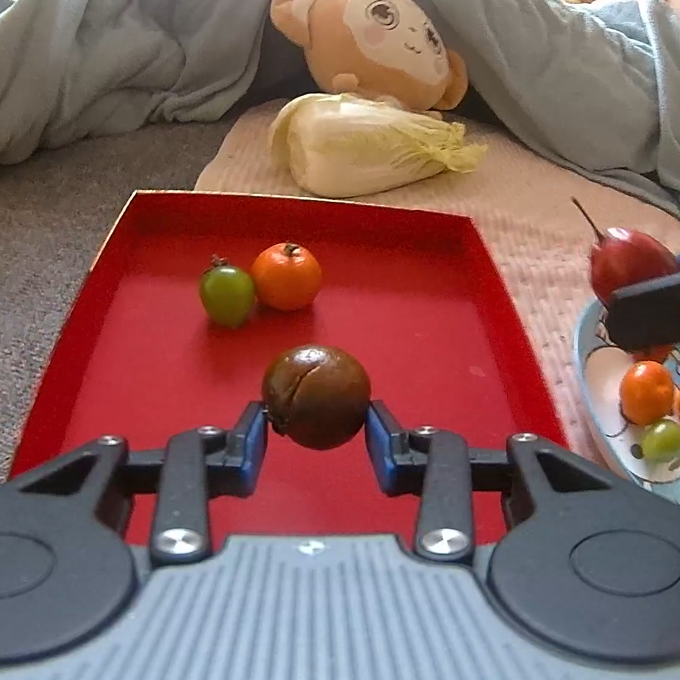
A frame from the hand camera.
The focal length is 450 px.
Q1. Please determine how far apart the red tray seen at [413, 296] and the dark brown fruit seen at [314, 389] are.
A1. Around 16.2cm, point to point.

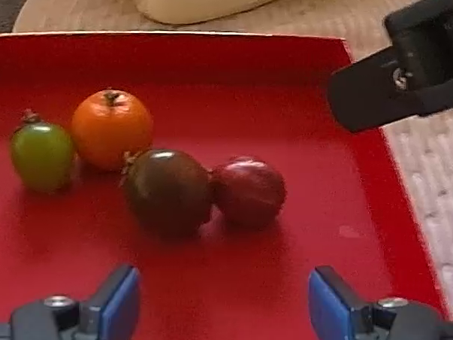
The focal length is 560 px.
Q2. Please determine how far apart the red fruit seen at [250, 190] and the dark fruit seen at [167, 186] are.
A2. Around 3.6cm, point to point.

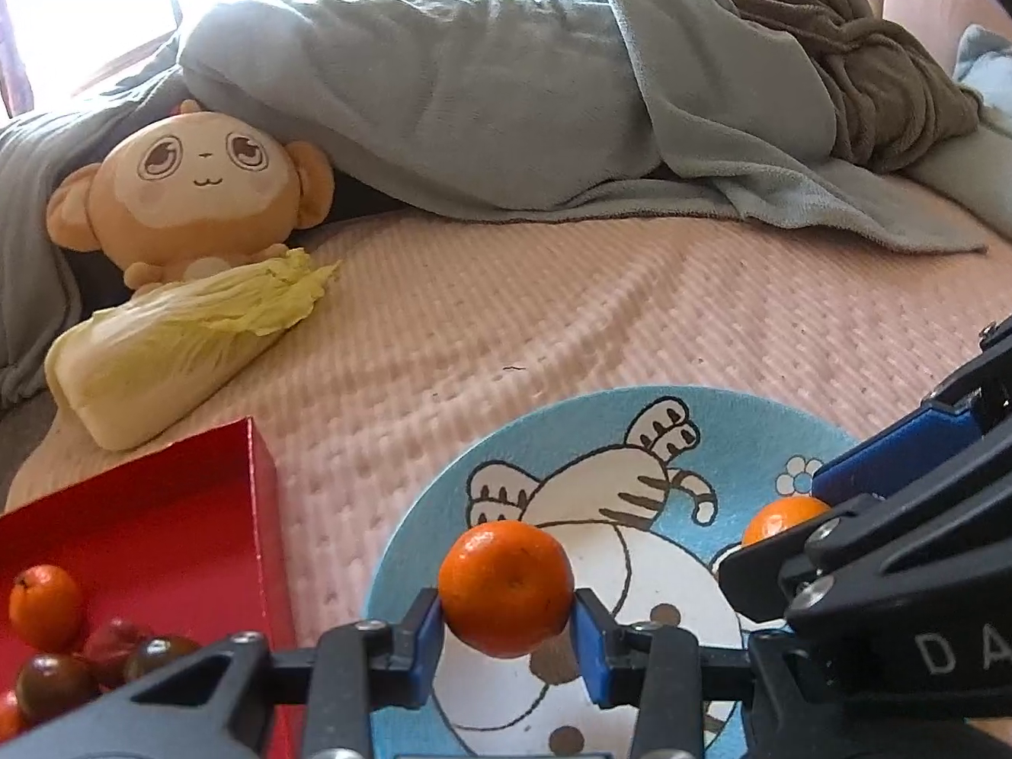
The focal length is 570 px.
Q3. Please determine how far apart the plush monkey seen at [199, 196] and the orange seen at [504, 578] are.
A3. Around 35.7cm, point to point.

